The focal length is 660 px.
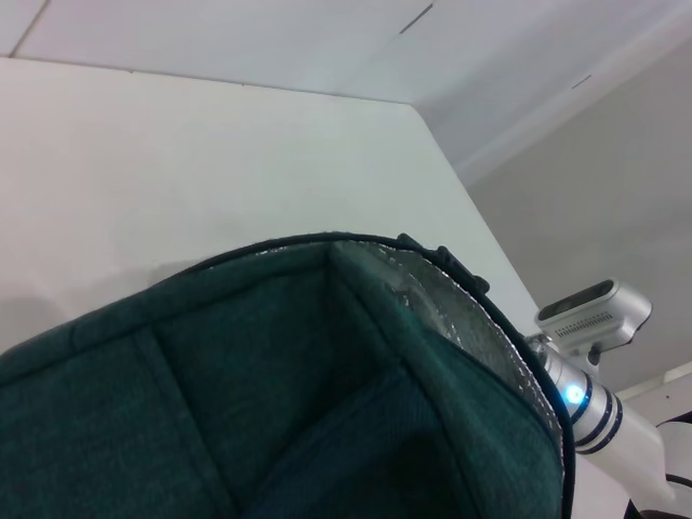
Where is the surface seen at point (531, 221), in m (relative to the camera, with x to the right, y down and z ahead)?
(0.451, -0.098, 1.551)

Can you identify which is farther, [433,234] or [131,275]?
[433,234]

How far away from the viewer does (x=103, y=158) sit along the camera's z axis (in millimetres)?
446

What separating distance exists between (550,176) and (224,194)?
3.740ft

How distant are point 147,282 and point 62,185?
7.8cm

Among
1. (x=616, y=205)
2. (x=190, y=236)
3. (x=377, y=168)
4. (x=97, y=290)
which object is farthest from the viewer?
(x=616, y=205)

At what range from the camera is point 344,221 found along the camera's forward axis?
24.98 inches

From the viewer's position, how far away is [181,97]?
1.773 feet

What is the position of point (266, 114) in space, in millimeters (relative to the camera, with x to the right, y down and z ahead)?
(-68, -140, 622)

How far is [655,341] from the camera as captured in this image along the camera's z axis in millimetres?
1512

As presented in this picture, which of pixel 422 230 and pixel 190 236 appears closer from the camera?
pixel 190 236

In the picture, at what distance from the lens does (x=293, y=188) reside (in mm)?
597

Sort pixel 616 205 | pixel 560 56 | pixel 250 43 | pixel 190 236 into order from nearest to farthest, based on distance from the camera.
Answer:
1. pixel 190 236
2. pixel 250 43
3. pixel 560 56
4. pixel 616 205

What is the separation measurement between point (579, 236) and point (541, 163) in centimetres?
18.7

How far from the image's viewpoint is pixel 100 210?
1.385ft

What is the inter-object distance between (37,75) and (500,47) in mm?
601

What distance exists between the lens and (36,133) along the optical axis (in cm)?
41.4

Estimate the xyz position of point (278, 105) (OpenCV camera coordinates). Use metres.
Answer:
(-0.059, -0.154, 0.646)

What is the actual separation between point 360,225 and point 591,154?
97.5 cm

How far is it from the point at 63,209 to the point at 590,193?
4.266 ft

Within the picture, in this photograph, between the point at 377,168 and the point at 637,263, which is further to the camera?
the point at 637,263

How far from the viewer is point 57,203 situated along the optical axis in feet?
1.314

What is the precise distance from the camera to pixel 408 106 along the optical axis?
2.934ft
